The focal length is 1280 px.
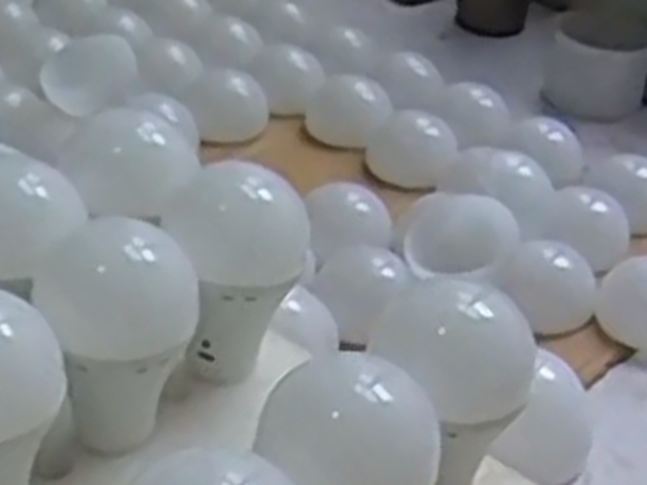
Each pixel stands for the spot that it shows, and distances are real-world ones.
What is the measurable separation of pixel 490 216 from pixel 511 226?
14mm

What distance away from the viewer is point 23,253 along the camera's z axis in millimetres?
522

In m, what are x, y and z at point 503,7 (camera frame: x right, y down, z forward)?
(0.158, -0.206, 1.116)

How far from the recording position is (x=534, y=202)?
825mm

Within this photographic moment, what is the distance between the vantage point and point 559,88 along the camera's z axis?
41.13 inches

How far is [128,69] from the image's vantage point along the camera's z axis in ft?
2.933

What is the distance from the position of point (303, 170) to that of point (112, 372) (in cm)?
44.7

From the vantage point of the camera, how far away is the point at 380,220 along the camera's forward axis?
812mm

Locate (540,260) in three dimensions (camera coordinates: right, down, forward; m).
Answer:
(0.132, 0.011, 0.776)

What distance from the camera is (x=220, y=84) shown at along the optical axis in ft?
3.101

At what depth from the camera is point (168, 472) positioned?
41.7 cm

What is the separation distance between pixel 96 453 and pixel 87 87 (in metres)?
0.405

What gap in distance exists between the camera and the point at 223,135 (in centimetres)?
92.6

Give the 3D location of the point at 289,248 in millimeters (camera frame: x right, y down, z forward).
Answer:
(-15, 3, 565)

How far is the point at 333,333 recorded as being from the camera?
714 mm
